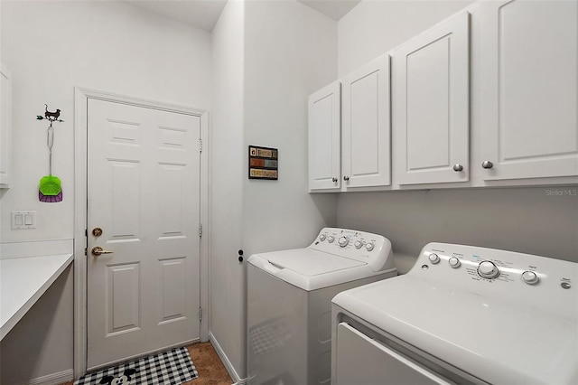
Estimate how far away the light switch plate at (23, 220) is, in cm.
174.8
